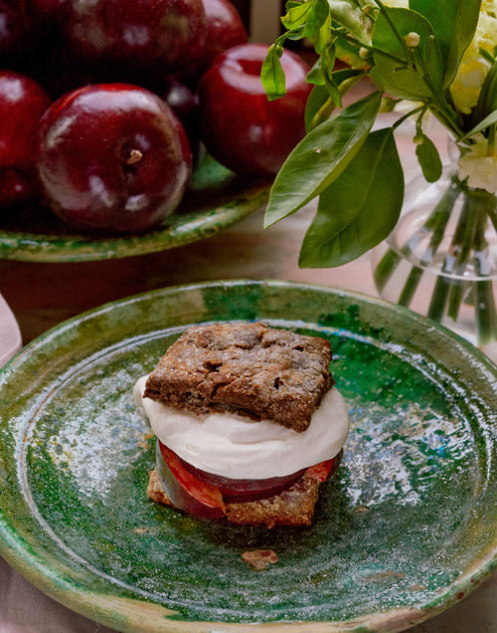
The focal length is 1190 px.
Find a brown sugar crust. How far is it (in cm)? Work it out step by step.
Location: (244, 372)
Endpoints: (154, 370), (331, 376)
Size in the image = √((331 - 154)² + (376 - 370)²) = 177 px
True size ≈ 6.1 cm
Depth = focal length · true size / size in the image = 1190 · 6.1 / 177 = 41.0 cm
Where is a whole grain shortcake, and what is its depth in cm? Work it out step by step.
Location: (245, 422)
Endpoints: (219, 322), (268, 526)
Size in the image = √((268 - 219)² + (526 - 322)²) = 210 px
True size ≈ 7.2 cm
Depth = focal length · true size / size in the image = 1190 · 7.2 / 210 = 40.8 cm
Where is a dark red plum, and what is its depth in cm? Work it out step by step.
Location: (113, 157)
Endpoints: (42, 121), (183, 193)
Size in the image = √((183 - 42)² + (193 - 121)²) = 158 px
True size ≈ 6.9 cm
Depth = focal length · true size / size in the image = 1190 · 6.9 / 158 = 52.0 cm
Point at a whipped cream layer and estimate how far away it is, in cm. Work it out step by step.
Location: (248, 438)
Endpoints: (152, 430), (343, 444)
Size in the image = √((343 - 152)² + (444 - 430)²) = 192 px
True size ≈ 6.5 cm
Depth = focal length · true size / size in the image = 1190 · 6.5 / 192 = 40.3 cm
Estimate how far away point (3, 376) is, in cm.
43.8
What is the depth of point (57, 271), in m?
0.59
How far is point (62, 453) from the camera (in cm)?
42.5
